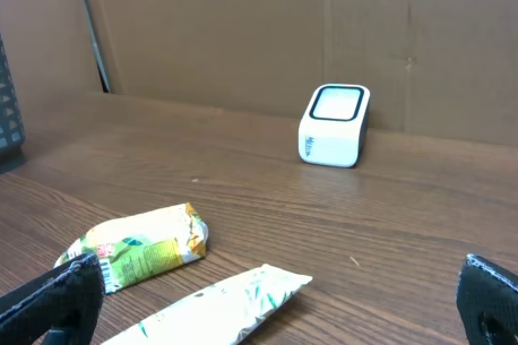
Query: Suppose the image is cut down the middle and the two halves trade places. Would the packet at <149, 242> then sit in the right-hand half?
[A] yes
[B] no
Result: [A] yes
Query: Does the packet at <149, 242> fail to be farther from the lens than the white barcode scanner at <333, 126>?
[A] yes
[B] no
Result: [A] yes
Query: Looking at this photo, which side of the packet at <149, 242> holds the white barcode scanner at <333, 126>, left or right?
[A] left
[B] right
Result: [B] right
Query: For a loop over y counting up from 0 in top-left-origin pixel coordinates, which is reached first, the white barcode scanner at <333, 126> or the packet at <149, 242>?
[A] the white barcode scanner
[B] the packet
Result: [A] the white barcode scanner
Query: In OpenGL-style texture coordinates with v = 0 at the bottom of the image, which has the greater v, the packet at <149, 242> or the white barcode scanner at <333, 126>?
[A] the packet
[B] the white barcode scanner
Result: [B] the white barcode scanner
